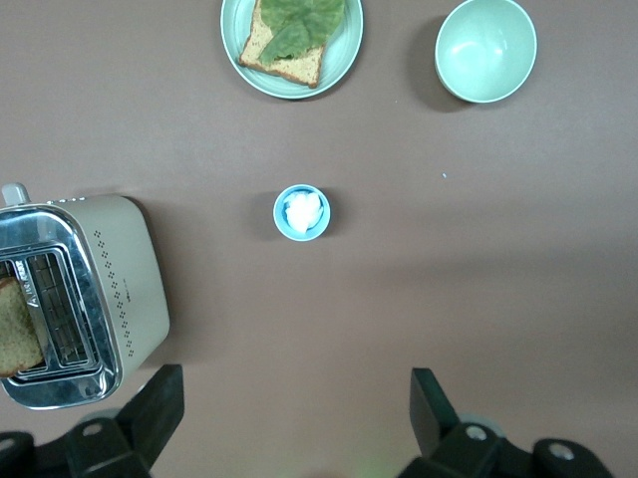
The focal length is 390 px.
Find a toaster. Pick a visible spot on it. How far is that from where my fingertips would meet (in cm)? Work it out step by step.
Where the fingertips would meet: at (297, 389), depth ~ 16.4 cm
Toaster: at (78, 254), depth ~ 43.7 cm
Forward = object depth - fingertip depth = 43.7 - 16.4 = 27.3 cm
Right of the fingertips ~ -26.8 cm
Down from the fingertips ~ -5.0 cm
Total distance = sqrt(forward**2 + right**2 + down**2) = sqrt(27.3**2 + (-26.8)**2 + (-5.0)**2) = 38.6 cm
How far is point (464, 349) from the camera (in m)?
0.64
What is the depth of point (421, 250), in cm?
61.2
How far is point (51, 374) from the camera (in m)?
0.47
